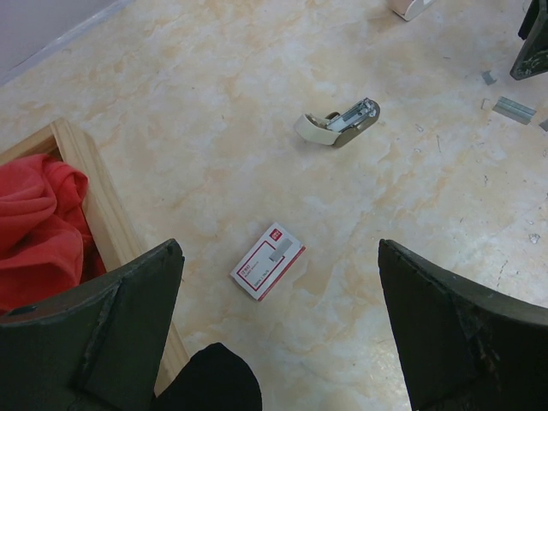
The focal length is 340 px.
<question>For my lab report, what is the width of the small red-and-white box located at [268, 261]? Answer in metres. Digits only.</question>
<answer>0.041</answer>
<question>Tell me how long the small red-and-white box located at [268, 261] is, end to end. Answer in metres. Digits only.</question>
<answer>0.067</answer>
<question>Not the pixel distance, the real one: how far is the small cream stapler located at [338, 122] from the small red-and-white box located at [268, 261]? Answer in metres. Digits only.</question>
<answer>0.157</answer>
